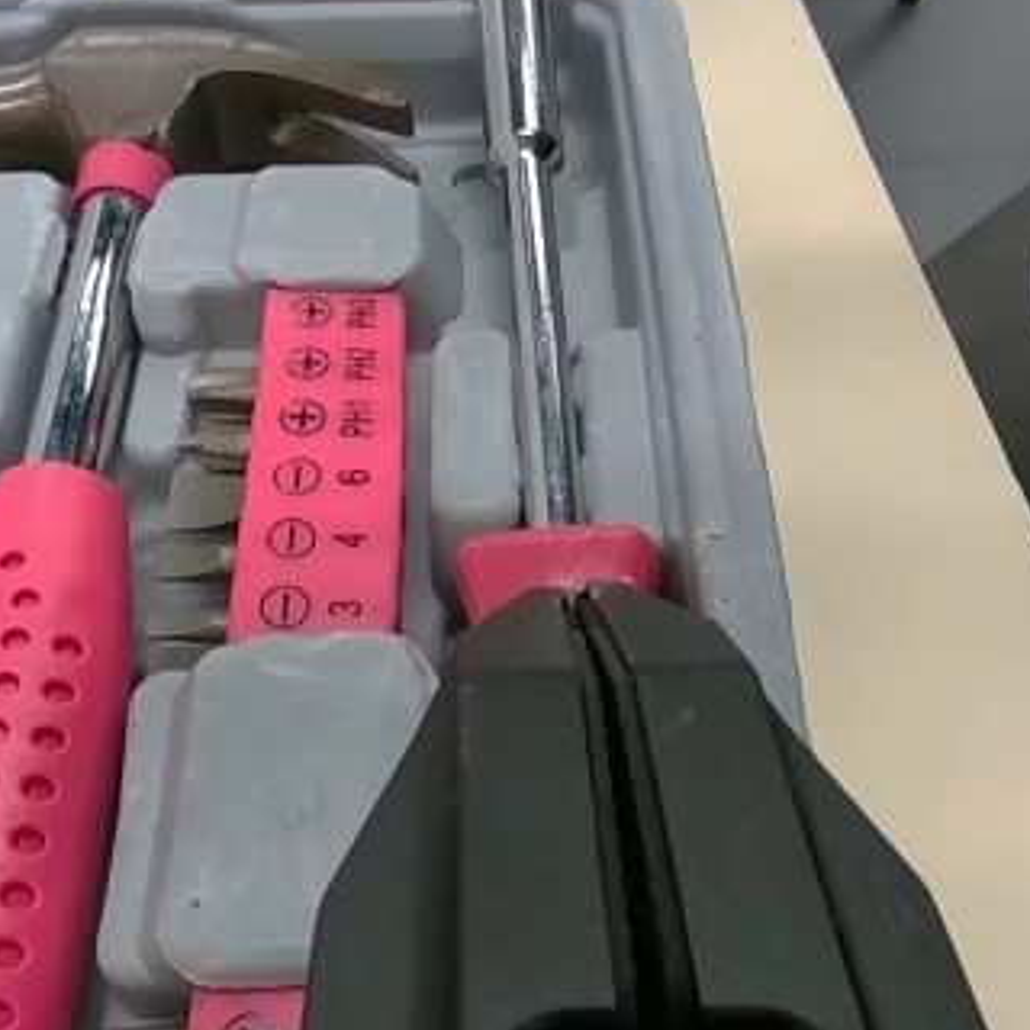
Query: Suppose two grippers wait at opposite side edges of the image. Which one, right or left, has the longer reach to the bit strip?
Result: right
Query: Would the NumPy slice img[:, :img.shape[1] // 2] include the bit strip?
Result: yes
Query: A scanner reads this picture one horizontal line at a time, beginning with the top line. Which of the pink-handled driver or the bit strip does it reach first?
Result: the pink-handled driver
